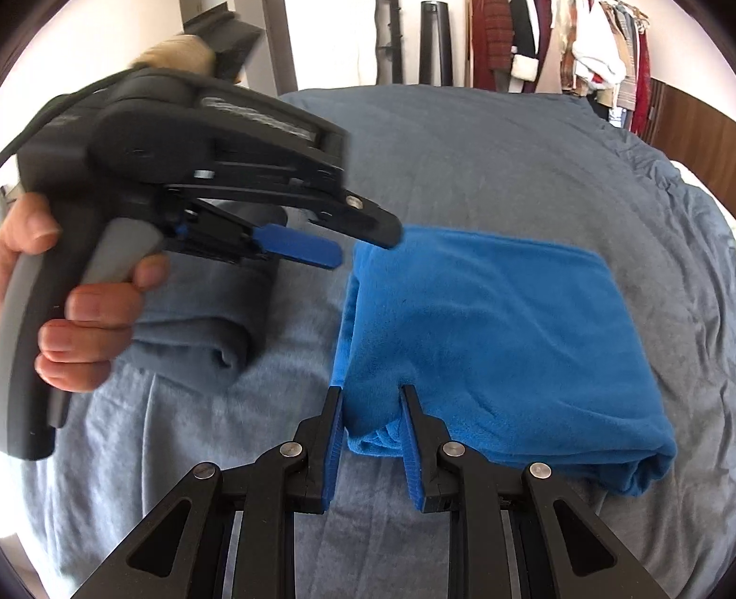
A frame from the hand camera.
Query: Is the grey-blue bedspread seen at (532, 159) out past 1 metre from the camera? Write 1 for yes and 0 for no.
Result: 0
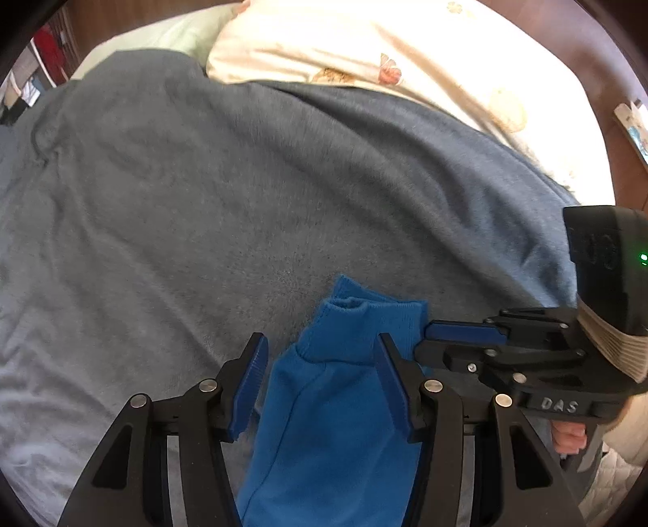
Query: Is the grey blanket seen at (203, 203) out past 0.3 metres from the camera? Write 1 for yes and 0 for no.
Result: 0
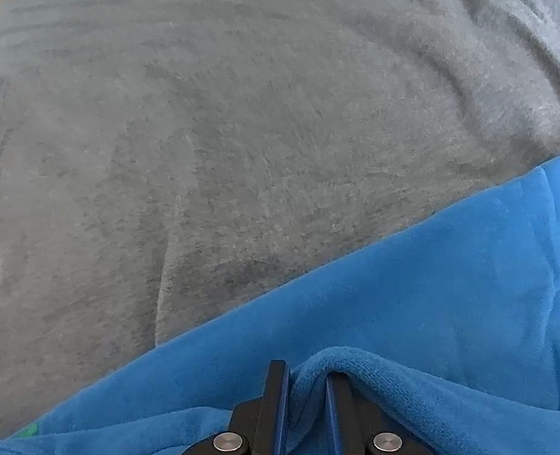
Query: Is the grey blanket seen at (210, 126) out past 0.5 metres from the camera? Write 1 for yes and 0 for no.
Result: 0
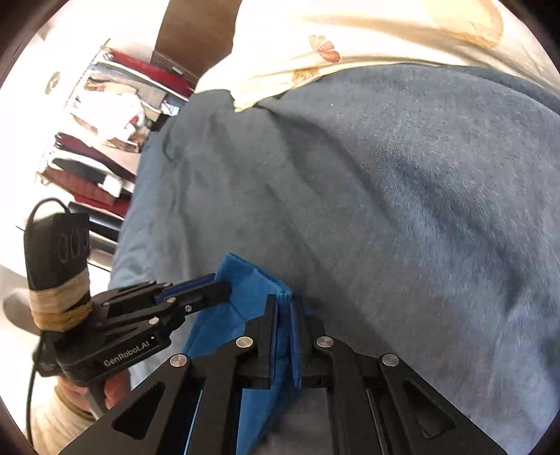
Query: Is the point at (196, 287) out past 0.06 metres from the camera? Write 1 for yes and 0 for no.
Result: 1
